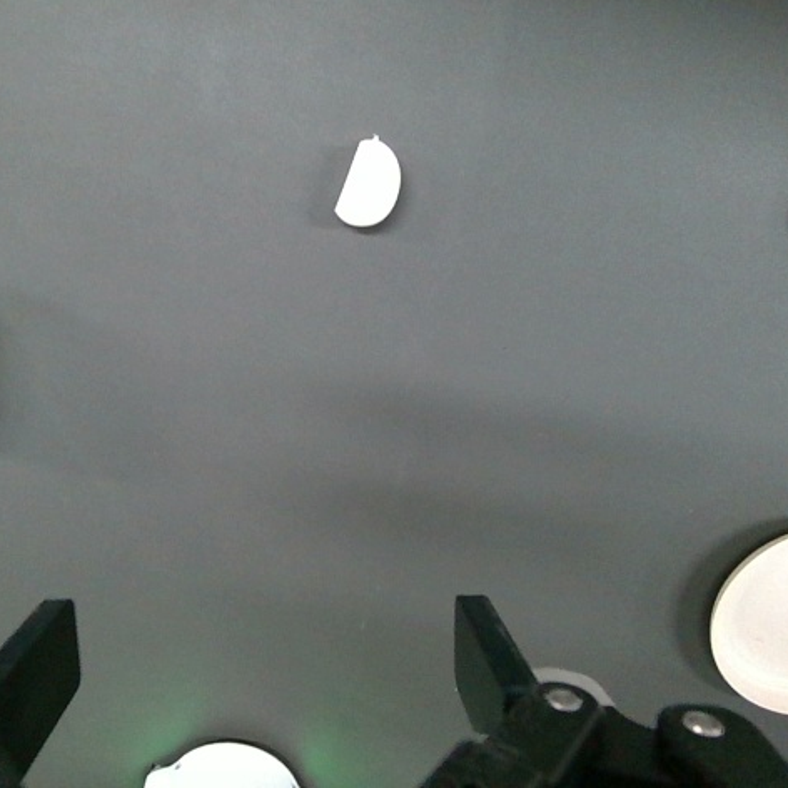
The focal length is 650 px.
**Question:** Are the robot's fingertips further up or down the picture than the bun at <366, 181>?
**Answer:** down

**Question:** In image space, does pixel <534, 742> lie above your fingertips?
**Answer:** no

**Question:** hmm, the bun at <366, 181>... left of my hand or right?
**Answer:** right

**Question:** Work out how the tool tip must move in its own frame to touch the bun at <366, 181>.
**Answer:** right by 0.053 m, then up by 0.194 m, then forward by 0.341 m

